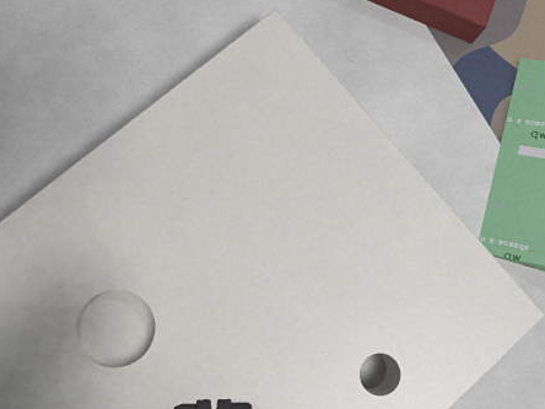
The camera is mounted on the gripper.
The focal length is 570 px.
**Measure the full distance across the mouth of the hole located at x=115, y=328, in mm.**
28

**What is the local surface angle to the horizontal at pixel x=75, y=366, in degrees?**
0

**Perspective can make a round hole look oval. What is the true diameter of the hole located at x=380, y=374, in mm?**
16

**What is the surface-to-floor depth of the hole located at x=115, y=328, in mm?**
7

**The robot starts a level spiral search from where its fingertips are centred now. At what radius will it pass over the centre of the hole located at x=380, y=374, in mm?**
57

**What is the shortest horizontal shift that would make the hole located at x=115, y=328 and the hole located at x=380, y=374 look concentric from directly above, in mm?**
99

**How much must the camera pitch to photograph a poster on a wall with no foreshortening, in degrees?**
79

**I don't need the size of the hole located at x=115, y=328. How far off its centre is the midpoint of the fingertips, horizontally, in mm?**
43

